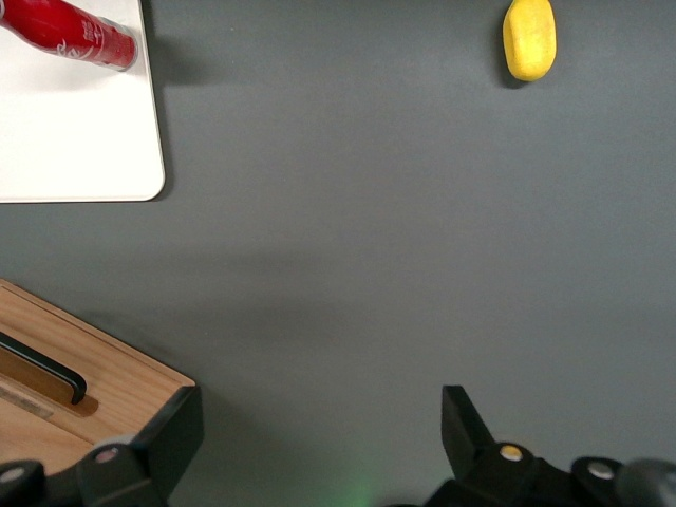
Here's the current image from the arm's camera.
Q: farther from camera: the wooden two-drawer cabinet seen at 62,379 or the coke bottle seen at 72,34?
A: wooden two-drawer cabinet
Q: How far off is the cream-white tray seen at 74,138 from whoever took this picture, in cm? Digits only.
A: 52.4
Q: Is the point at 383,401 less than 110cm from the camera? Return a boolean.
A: true
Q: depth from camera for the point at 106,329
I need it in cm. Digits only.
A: 59.9
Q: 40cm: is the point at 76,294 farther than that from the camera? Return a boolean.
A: true
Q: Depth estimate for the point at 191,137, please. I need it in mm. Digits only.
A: 512
